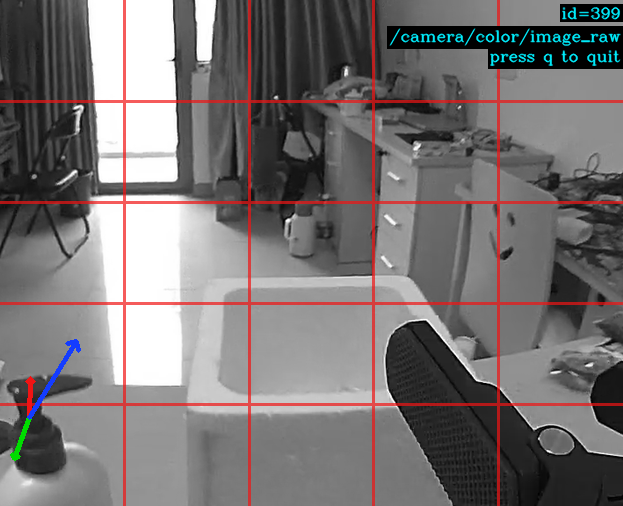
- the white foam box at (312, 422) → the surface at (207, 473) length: 0.07 meters
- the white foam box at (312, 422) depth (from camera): 0.29 meters
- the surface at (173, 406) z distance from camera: 0.53 meters
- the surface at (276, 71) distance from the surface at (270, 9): 0.41 meters
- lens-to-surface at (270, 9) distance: 3.28 meters
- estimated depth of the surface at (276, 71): 3.43 meters
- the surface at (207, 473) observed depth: 0.30 meters
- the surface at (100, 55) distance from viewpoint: 3.33 meters
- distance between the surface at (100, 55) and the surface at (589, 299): 3.43 meters
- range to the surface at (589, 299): 0.93 meters
